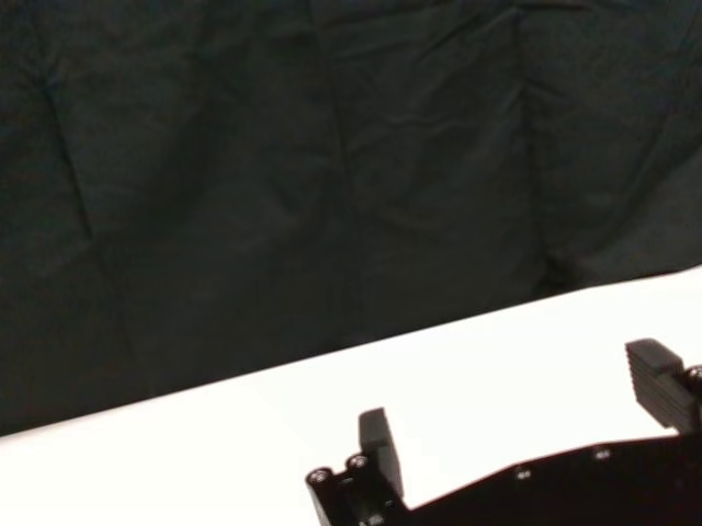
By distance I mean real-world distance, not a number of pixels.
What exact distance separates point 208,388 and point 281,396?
0.268 feet

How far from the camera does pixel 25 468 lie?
1.608 feet

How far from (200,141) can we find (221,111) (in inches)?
1.11

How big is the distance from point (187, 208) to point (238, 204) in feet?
0.131

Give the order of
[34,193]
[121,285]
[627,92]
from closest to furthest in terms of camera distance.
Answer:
[34,193], [121,285], [627,92]

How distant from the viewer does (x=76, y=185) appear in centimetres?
49.5

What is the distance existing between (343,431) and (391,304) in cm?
17.2

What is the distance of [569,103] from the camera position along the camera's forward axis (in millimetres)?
565

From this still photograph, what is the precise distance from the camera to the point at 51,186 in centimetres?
49.2

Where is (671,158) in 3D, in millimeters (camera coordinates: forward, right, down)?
(577, 271, -101)

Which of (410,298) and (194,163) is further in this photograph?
(410,298)

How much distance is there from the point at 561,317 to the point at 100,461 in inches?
14.67

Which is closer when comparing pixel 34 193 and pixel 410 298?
pixel 34 193

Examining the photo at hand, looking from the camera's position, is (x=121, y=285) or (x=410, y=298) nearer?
(x=121, y=285)

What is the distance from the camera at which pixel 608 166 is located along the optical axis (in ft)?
1.900

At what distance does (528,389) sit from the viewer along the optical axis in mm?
435

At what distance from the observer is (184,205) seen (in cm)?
51.8

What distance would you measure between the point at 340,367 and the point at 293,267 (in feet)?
0.303

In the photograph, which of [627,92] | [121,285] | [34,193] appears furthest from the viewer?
[627,92]

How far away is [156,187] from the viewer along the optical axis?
508 mm

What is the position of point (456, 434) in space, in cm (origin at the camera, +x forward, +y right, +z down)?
(39.8, 5.9, 9.6)

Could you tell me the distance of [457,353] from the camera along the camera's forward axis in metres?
0.523

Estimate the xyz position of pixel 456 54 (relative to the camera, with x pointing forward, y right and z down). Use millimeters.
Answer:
(531, 79, -177)
